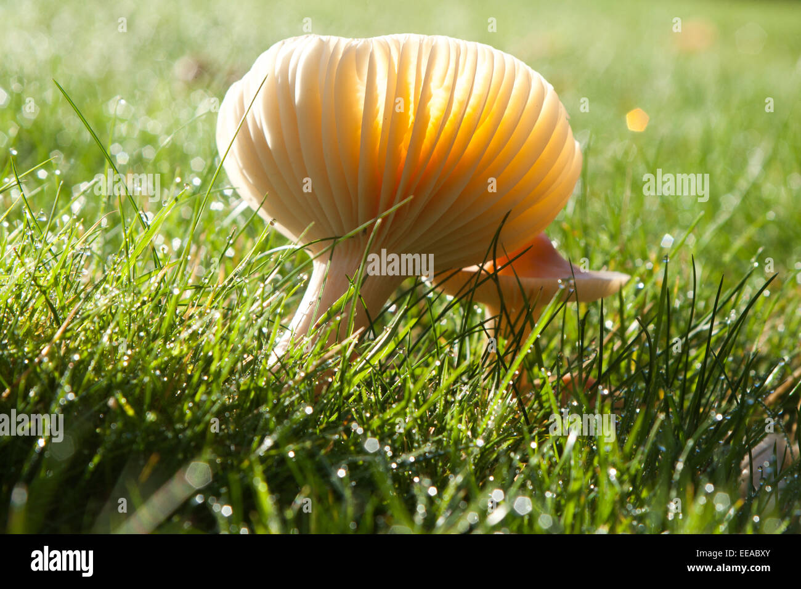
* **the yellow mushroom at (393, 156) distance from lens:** 14.9 cm
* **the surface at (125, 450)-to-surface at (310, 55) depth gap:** 2.0 cm
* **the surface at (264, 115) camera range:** 14.9 cm
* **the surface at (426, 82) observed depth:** 14.4 cm
